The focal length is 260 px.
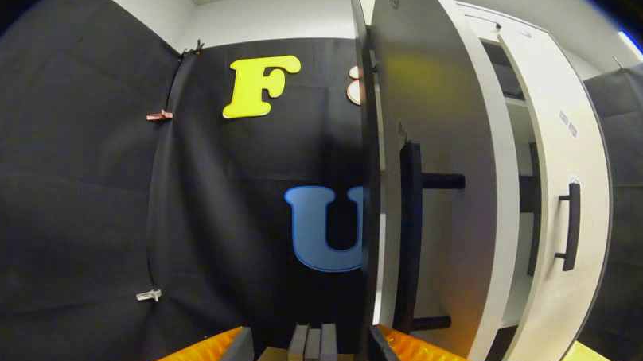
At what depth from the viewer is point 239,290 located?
78.5cm

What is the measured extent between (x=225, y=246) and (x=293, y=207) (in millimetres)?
285

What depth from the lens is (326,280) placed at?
0.818 meters

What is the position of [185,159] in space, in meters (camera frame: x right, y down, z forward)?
(-0.507, -0.103, 0.855)

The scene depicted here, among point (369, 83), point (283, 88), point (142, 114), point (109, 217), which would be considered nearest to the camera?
point (369, 83)

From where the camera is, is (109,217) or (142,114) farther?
(142,114)

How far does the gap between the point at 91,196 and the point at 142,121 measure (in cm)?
38.0

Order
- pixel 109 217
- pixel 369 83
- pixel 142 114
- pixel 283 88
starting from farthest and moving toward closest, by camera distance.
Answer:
pixel 283 88, pixel 142 114, pixel 109 217, pixel 369 83

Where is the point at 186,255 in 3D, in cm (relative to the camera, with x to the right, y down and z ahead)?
(-48.7, 29.5, 78.5)

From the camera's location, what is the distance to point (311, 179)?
34.90 inches

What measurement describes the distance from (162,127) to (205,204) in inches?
16.02

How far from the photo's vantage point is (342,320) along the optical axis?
784 millimetres

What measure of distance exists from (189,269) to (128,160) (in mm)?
494

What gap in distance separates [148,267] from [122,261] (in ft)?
0.422

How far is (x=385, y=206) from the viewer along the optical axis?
1.214 feet

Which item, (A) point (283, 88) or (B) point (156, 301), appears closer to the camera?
(B) point (156, 301)

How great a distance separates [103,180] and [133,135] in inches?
8.82

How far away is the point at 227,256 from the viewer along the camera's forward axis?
2.648ft

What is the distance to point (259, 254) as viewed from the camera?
2.694ft

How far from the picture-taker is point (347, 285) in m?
0.816

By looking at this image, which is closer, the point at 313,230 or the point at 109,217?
the point at 109,217

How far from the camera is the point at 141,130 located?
74.3cm

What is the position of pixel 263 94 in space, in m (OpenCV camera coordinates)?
(-0.226, -0.395, 0.944)
